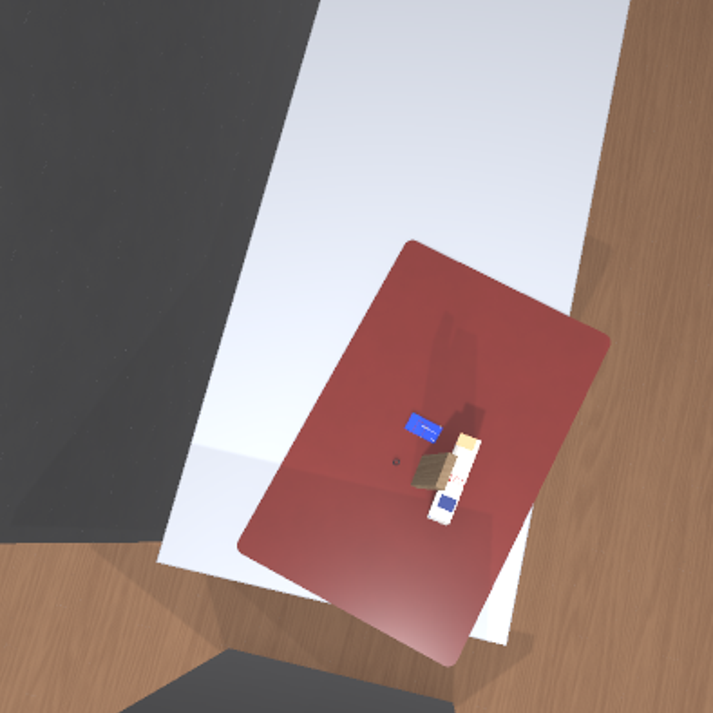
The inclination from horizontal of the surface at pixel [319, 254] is 0°.
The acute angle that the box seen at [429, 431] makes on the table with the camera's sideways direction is 29°.
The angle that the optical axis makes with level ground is 75°.
